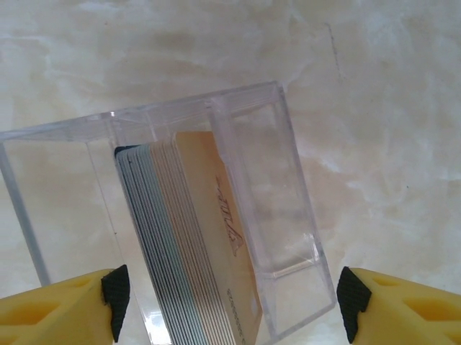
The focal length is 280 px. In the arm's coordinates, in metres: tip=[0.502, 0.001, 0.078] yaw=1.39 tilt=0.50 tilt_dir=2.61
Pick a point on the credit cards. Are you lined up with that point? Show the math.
Credit cards: pixel (195, 244)
Going straight down, the gripper lands at: (231, 280)
Offset right in the image ≈ -0.013 m
Offset up in the image ≈ 0.014 m
Image right, in the arm's axes = (cos(yaw), sin(yaw)) = (cos(1.39), sin(1.39)) = (0.180, 0.984)
Image up, in the arm's axes = (-sin(yaw), cos(yaw)) = (-0.984, 0.180)
Move = offset right × image right + offset up × image up = -0.013 × (0.180, 0.984) + 0.014 × (-0.984, 0.180) = (-0.016, -0.010) m
New position = tip + move = (0.502, 0.001) + (-0.016, -0.010) = (0.486, -0.009) m
Length of the move = √((-0.016)² + (-0.010)²) = 0.019 m
Lined up (within 0.02 m)? 0.019 < 0.02, so yes
